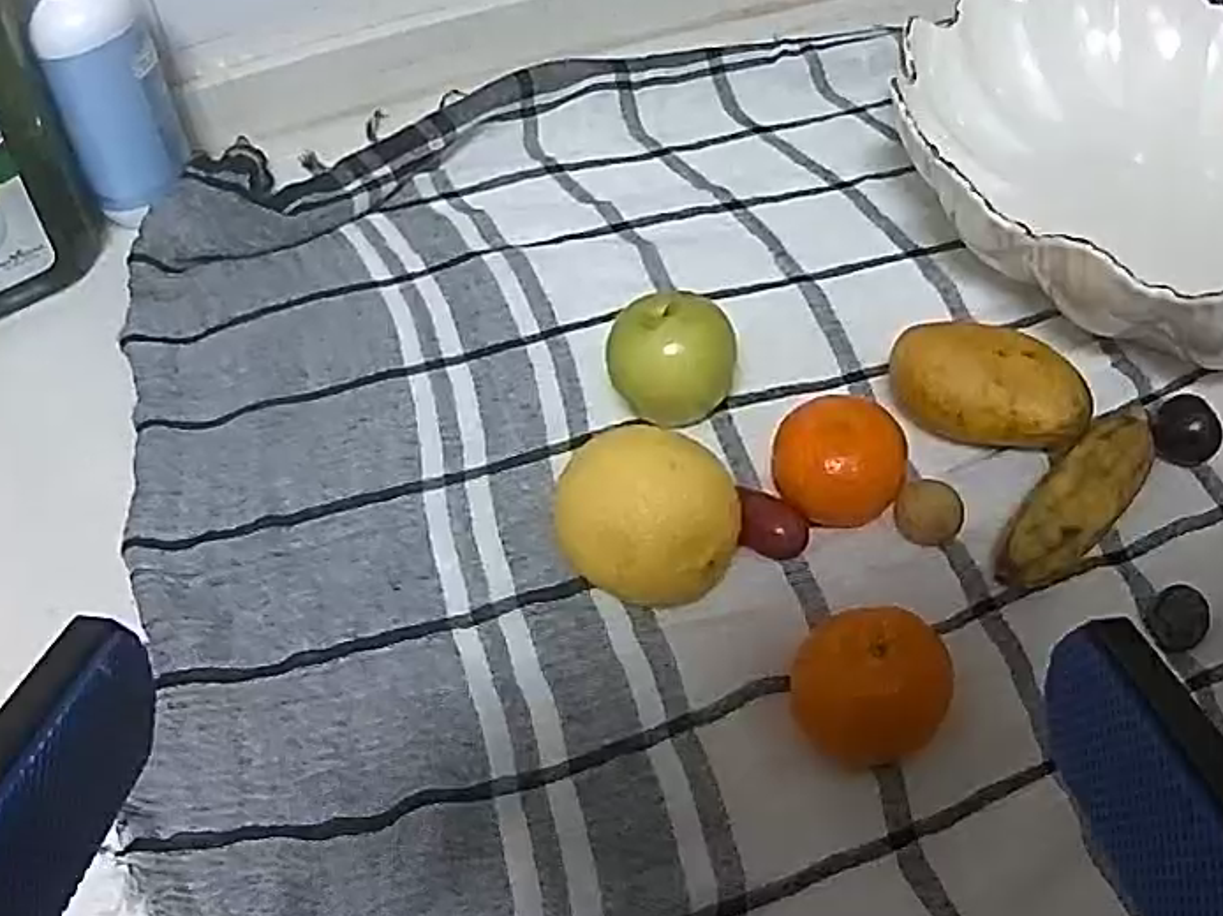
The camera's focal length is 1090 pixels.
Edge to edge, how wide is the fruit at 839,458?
4.7cm
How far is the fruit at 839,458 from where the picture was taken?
34.7cm
